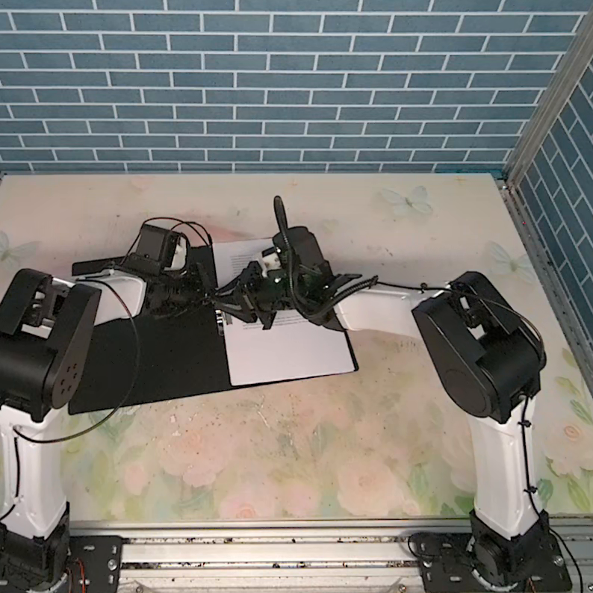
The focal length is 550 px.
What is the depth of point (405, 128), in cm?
119.0
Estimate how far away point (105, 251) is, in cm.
110.2
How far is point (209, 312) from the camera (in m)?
0.976
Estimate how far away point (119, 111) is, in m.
1.153
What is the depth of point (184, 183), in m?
1.235
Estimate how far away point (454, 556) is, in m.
0.756
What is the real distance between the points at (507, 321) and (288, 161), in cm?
75.0
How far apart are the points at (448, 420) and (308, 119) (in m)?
0.636
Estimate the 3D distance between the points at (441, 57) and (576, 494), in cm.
76.9
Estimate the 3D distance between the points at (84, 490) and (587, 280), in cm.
95.9
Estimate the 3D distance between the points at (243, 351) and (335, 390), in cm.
16.8
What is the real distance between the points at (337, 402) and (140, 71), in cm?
71.0
